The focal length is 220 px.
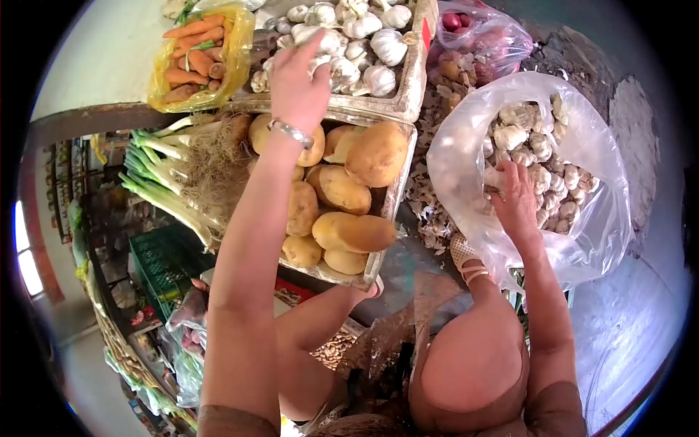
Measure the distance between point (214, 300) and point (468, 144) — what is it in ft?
1.441

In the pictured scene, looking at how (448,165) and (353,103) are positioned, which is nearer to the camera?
(353,103)

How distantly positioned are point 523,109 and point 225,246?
0.481m

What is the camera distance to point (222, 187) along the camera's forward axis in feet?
1.280

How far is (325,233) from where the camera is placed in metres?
0.354

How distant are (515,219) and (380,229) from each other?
22.8 cm

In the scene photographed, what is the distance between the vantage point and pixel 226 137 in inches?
13.64

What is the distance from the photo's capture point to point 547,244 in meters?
0.325

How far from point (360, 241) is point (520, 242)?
26.4 centimetres

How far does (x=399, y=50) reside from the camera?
0.264 meters

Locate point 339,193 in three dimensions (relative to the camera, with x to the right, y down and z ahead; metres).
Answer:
(-0.031, -0.042, 0.364)

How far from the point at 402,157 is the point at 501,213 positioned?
0.208 metres

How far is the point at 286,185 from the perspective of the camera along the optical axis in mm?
225

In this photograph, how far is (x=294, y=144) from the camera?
21.8 centimetres

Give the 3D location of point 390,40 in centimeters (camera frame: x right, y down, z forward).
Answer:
(4.7, -26.5, 25.2)

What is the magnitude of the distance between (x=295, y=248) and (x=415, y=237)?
1.135 feet

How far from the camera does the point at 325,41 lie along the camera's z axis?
227 mm

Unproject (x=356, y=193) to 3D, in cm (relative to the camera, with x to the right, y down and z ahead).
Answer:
(-0.2, -4.1, 35.8)

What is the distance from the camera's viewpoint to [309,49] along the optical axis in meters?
0.199
